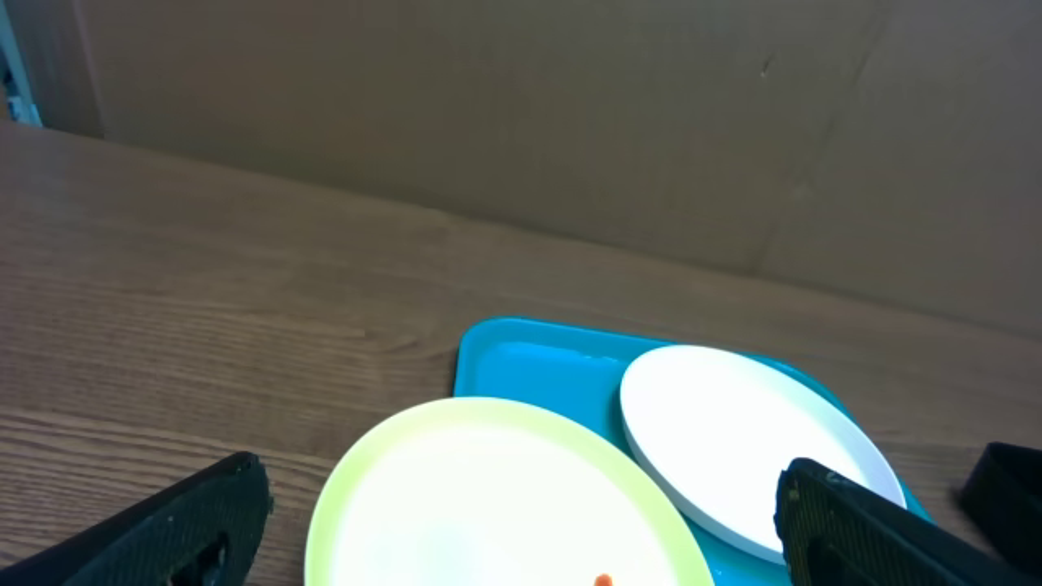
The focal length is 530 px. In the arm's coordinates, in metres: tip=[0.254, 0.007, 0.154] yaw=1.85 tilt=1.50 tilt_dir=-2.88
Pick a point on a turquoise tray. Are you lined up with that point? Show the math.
Turquoise tray: pixel (547, 365)
Going straight down, the gripper lands: below the image
Gap right in the image ≈ 0.059 m
Gap up in the image ≈ 0.253 m
Image right, in the arm's axes = (cos(yaw), sin(yaw)) = (cos(1.85), sin(1.85)) = (-0.276, 0.961)
Image up, in the arm's axes = (-sin(yaw), cos(yaw)) = (-0.961, -0.276)
Move = gap right * image right + gap up * image up = 0.059 * (-0.276, 0.961) + 0.253 * (-0.961, -0.276) = (-0.259, -0.013) m
New position = tip + move = (0.254, 0.007) + (-0.259, -0.013) = (-0.005, -0.006) m
Distance to move = sqrt((-0.259)^2 + (-0.013)^2) = 0.259 m
Lined up (within 0.02 m)? 0.259 >= 0.02, so no
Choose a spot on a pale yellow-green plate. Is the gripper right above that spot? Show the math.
Pale yellow-green plate: pixel (482, 495)
Going straight down, the gripper lands: below the image
Gap right in the image ≈ 0.016 m
Gap up in the image ≈ 0.116 m
Image right, in the arm's axes = (cos(yaw), sin(yaw)) = (cos(1.85), sin(1.85)) = (-0.276, 0.961)
Image up, in the arm's axes = (-sin(yaw), cos(yaw)) = (-0.961, -0.276)
Move = gap right * image right + gap up * image up = 0.016 * (-0.276, 0.961) + 0.116 * (-0.961, -0.276) = (-0.116, -0.017) m
New position = tip + move = (0.254, 0.007) + (-0.116, -0.017) = (0.138, -0.010) m
Distance to move = sqrt((-0.116)^2 + (-0.017)^2) = 0.117 m
Lined up (within 0.02 m)? 0.117 >= 0.02, so no
